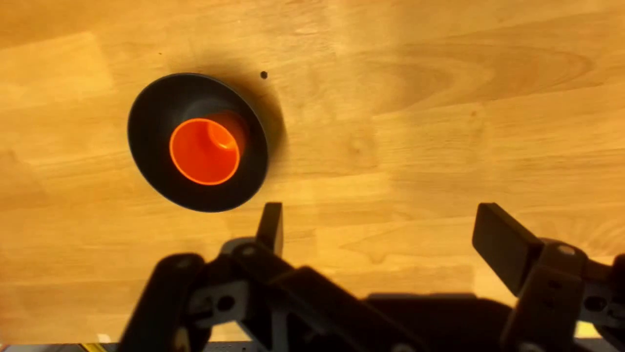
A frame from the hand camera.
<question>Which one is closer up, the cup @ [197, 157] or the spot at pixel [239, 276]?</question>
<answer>It's the spot at pixel [239, 276].</answer>
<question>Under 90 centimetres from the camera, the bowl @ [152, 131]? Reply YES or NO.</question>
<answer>YES</answer>
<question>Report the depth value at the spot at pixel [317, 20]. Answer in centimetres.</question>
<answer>Around 40.0 centimetres.</answer>
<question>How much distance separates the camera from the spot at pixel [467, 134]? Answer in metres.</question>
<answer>The depth is 0.431 metres.</answer>
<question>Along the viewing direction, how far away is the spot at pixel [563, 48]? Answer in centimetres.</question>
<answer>I'd estimate 38.0 centimetres.</answer>
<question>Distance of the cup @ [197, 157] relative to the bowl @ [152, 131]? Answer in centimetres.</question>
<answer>I get 6.5 centimetres.</answer>
